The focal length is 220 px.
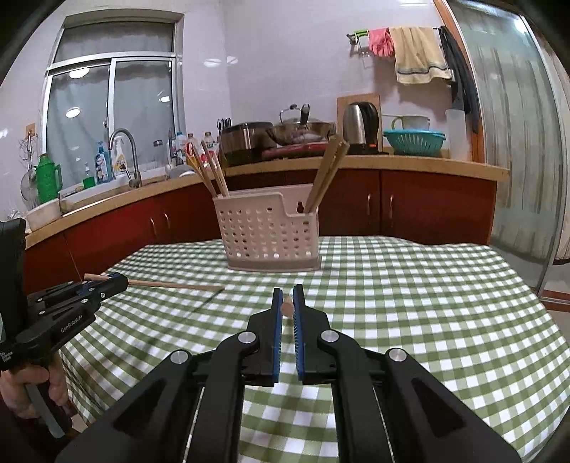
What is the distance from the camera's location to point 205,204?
3.079 feet

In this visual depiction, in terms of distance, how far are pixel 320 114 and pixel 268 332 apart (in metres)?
1.35

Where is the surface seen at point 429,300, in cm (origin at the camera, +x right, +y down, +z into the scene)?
(20.6, 8.7, 25.7)

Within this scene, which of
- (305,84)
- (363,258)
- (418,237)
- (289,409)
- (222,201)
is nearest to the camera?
(289,409)

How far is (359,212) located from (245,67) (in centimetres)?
153.0

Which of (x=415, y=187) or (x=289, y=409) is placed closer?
(x=289, y=409)

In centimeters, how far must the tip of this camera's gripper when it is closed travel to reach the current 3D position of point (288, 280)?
23.9

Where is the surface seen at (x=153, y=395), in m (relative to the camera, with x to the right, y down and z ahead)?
(-0.040, 0.047, 0.044)

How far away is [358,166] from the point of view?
23.69 inches

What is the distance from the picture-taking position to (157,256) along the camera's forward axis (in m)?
0.54

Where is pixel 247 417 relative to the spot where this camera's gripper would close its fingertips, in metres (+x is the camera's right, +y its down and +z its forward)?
(-0.036, 0.122, 0.016)

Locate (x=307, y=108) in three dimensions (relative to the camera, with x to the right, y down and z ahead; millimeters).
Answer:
(76, -477, 686)

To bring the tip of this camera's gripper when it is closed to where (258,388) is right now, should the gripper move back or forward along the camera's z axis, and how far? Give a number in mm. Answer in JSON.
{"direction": "forward", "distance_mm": 47}

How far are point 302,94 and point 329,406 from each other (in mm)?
1474

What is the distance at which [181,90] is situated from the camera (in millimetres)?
1198

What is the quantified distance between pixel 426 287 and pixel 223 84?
194.4 cm

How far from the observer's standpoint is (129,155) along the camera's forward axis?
1.06 m

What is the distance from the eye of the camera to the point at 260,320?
0.09m

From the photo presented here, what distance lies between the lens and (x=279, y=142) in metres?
0.99

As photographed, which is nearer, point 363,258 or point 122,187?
point 363,258

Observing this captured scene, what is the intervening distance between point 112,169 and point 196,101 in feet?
2.61

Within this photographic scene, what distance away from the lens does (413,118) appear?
708mm

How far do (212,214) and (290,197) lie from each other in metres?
0.68

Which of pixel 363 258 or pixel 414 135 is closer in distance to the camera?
pixel 363 258

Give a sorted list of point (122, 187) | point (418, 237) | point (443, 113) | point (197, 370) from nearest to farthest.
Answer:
point (197, 370), point (418, 237), point (443, 113), point (122, 187)

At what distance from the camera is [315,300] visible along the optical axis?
30.6 cm

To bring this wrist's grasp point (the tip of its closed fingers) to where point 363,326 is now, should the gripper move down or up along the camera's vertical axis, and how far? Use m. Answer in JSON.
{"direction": "down", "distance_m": 0.069}
